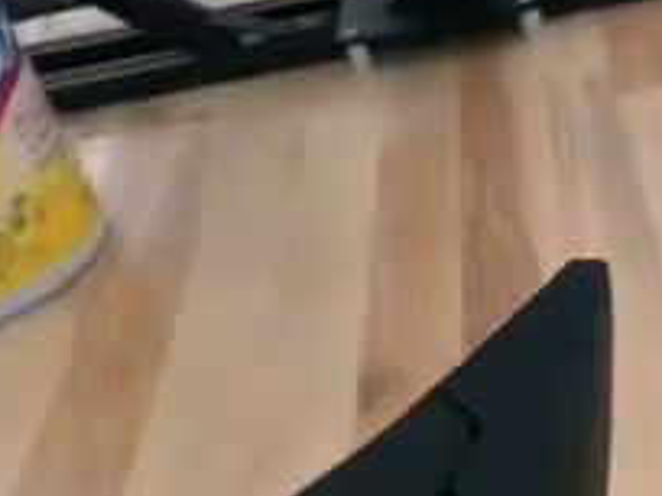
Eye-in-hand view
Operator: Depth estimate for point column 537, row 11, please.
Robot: Approx. 24.4 in.
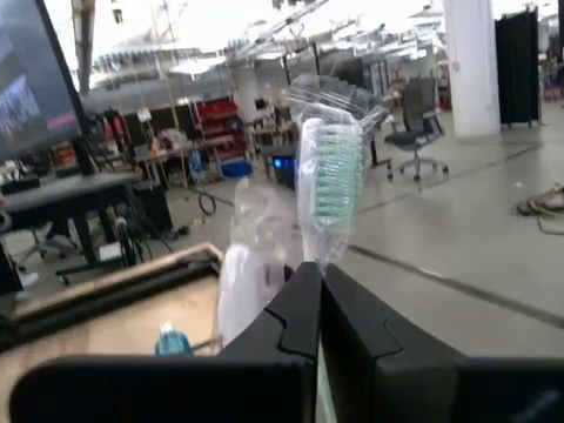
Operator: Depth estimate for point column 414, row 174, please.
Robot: Approx. 177.2 in.
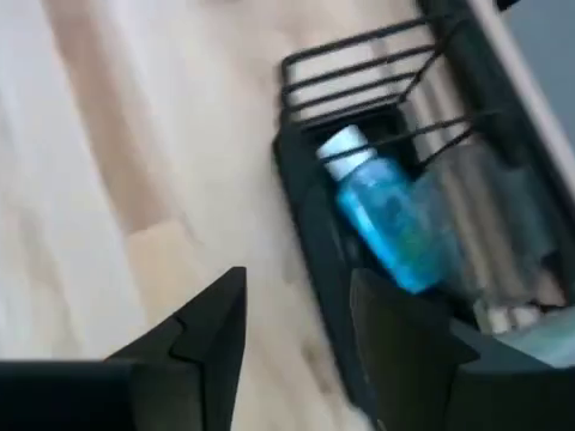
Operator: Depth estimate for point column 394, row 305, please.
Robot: Approx. 3.2 in.
